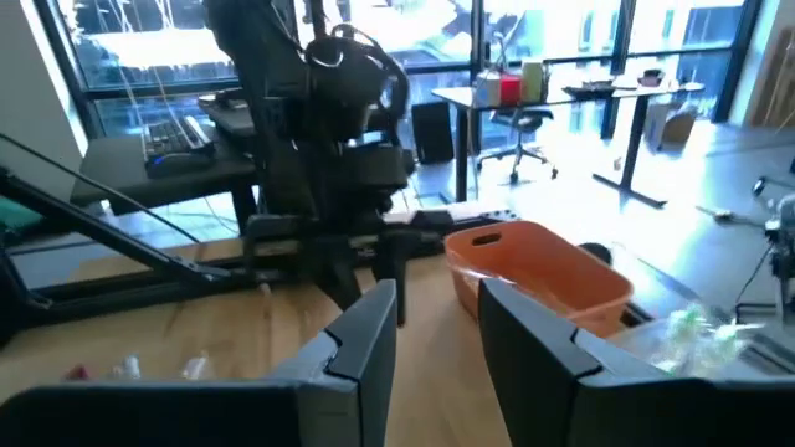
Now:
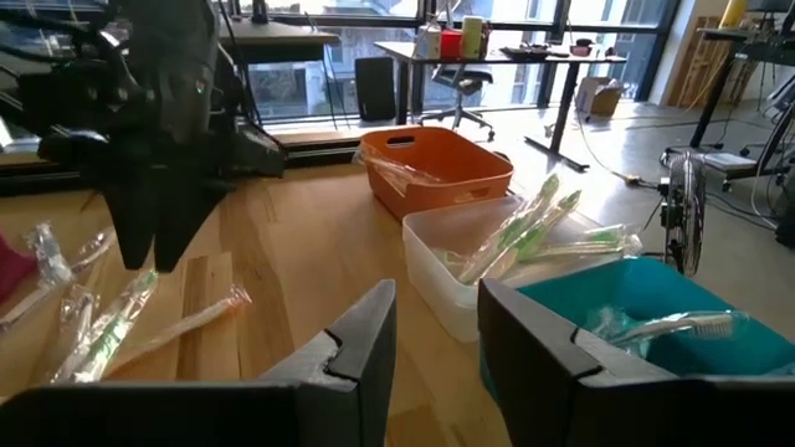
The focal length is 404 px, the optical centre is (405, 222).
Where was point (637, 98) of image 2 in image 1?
[715, 120]
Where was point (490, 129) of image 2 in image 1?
[552, 167]
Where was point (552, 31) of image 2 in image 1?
[612, 60]
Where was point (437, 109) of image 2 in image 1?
[495, 146]
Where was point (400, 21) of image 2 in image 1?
[456, 66]
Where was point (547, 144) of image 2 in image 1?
[617, 180]
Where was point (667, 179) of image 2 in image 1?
[776, 223]
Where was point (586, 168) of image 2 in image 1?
[664, 204]
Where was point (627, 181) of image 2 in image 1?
[717, 218]
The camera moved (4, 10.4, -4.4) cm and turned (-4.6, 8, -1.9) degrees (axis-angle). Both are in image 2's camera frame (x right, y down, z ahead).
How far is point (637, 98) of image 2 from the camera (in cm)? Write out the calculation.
In image 1: (715, 120)
Lens distortion: small
With the camera's turn undone = (715, 120) rotated by (4.6, -8, 1.9) degrees = (642, 104)
Parallax in y = 104 - 98 = 6 px, too small to triangulate
Depth by eye ~ 484.2 cm
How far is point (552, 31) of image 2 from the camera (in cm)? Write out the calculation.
In image 1: (612, 60)
Lens distortion: small
With the camera's turn undone = (612, 60) rotated by (4.6, -8, 1.9) degrees = (556, 38)
Parallax in y = 38 - 31 = 7 px, too small to triangulate
Depth by eye ~ 392.1 cm
